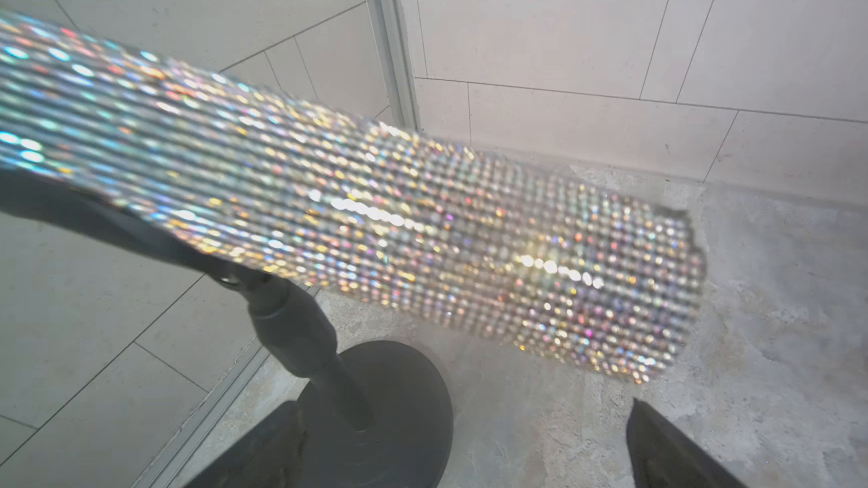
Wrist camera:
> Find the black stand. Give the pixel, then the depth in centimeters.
394,399, 22.9 centimetres
